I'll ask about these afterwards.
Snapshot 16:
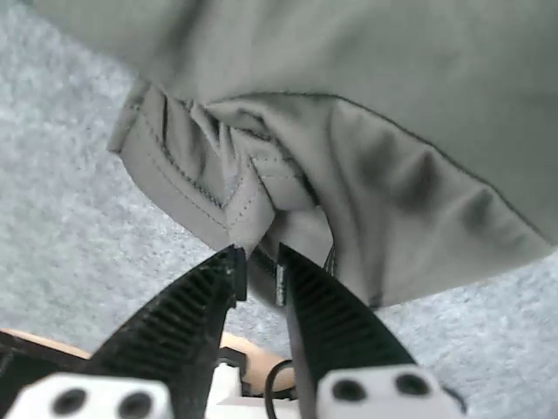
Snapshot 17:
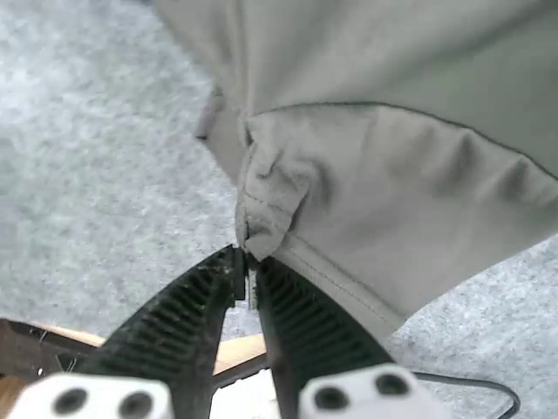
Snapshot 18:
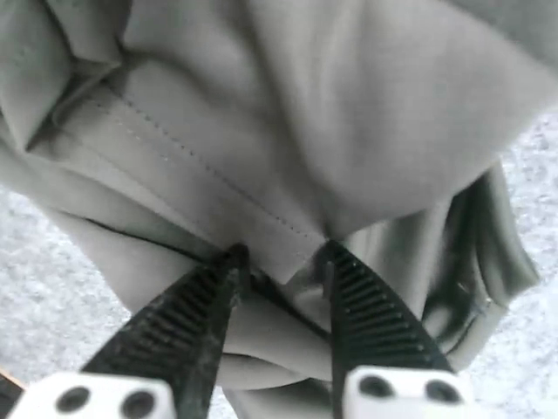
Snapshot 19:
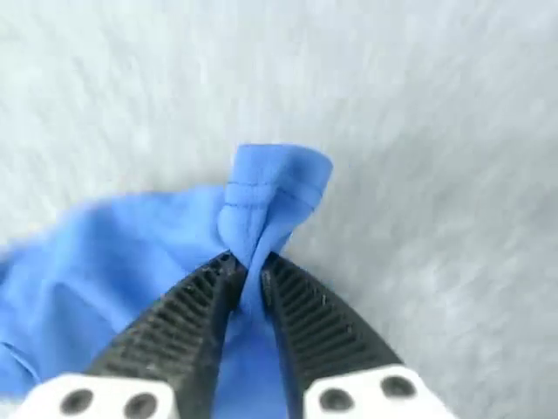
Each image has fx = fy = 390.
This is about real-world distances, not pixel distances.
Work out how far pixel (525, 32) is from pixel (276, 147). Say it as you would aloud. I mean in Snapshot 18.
seven centimetres
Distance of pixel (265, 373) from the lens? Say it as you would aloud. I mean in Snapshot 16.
twenty-one centimetres
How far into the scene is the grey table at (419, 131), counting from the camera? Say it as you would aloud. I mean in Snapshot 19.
twenty-six centimetres
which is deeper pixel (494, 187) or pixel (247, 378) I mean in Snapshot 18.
pixel (247, 378)
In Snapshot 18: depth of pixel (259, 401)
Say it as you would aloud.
seventeen centimetres
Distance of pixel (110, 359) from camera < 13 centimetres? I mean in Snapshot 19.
yes
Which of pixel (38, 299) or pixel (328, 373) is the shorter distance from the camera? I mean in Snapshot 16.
pixel (328, 373)
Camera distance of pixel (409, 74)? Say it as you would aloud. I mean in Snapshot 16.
twelve centimetres
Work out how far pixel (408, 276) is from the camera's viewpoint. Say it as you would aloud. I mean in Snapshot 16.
sixteen centimetres
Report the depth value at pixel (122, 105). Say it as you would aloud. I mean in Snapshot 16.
thirteen centimetres
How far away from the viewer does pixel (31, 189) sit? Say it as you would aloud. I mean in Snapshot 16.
fifteen centimetres
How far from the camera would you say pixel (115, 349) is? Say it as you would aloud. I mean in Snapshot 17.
nine centimetres
